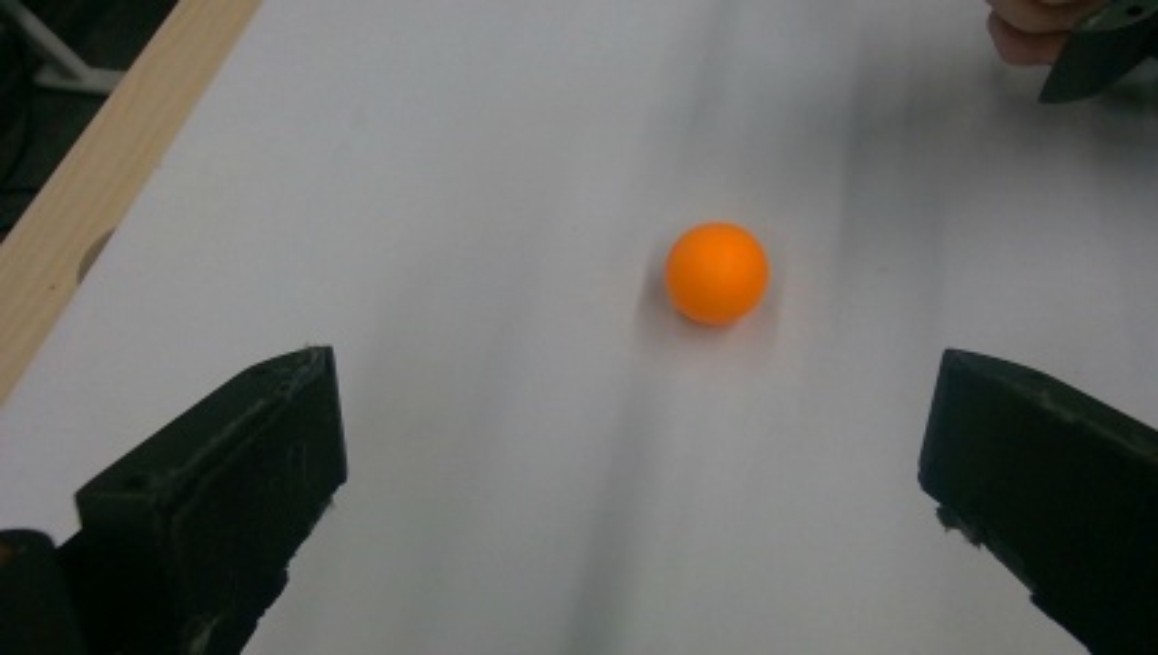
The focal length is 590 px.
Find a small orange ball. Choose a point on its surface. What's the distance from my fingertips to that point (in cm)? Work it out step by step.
Where the fingertips would meet: pixel (632, 361), depth ≈ 11.2 cm
Small orange ball: pixel (716, 274), depth ≈ 21.6 cm
Ahead = object depth − fingertip depth = 21.6 − 11.2 = 10.4 cm
Right of the fingertips ≈ 4.1 cm
Down from the fingertips ≈ -2.6 cm
Straight-line distance = √(ahead² + right² + down²) = √(10.4² + 4.1² + (-2.6)²) = 11.5 cm
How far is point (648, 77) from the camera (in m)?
0.31
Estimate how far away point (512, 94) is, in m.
0.32
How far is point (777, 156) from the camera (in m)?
0.28
